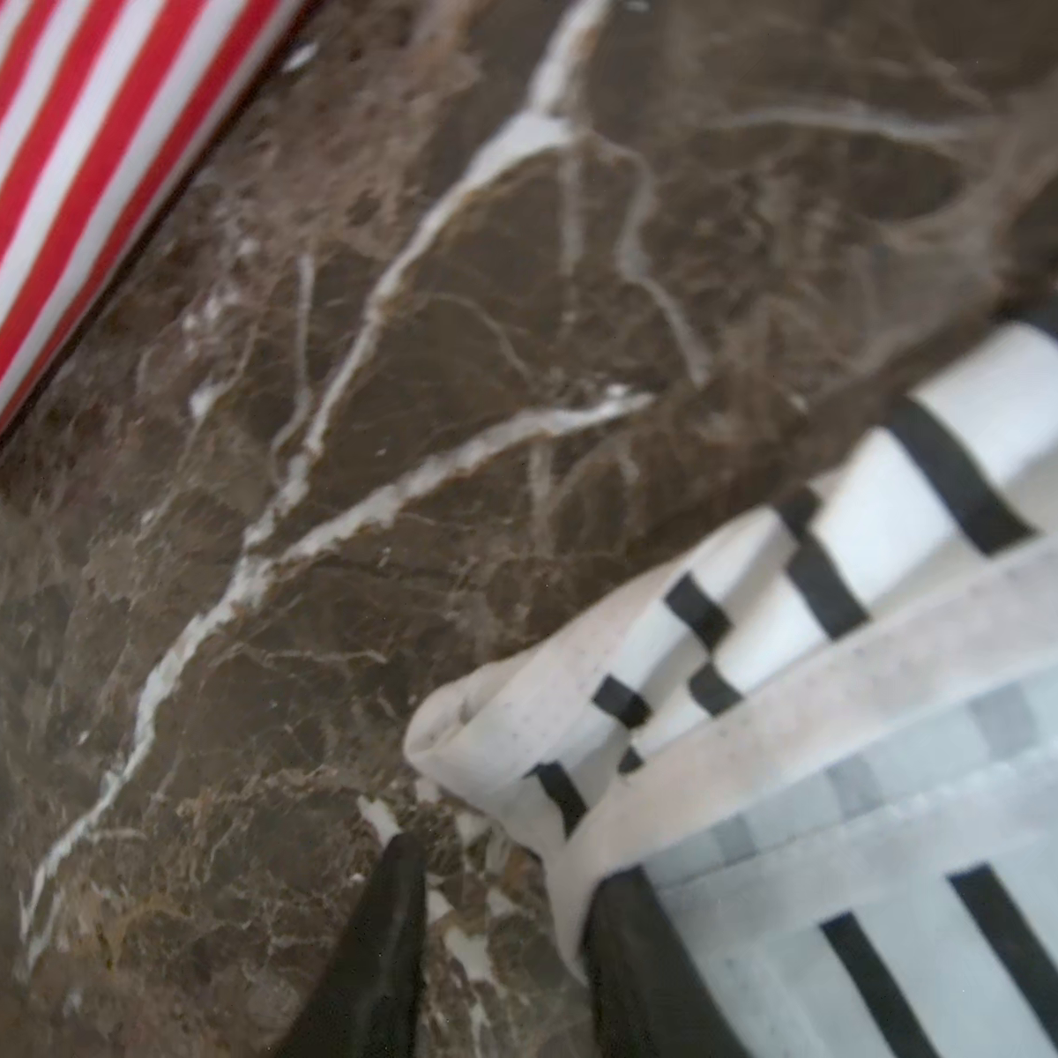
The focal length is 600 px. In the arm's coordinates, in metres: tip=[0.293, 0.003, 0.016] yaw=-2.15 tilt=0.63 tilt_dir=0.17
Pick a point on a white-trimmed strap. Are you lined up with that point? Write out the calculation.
White-trimmed strap: pixel (581, 733)
Where the gripper would land if lowered straight down: (527, 839)
Offset right in the image ≈ 0.013 m
Offset up in the image ≈ 0.022 m
Image right, in the arm's axes = (cos(yaw), sin(yaw)) = (cos(-2.15), sin(-2.15)) = (-0.547, -0.837)
Image up, in the arm's axes = (-sin(yaw), cos(yaw)) = (0.837, -0.547)
Move = offset right · image right + offset up · image up = 0.013 · (-0.547, -0.837) + 0.022 · (0.837, -0.547) = (0.011, -0.023) m
Target = tip + move = (0.293, 0.003) + (0.011, -0.023) = (0.304, -0.020) m
Distance to move = √(0.011² + (-0.023)²) = 0.025 m
Lined up (within 0.02 m)? 0.025 ≥ 0.02, so no
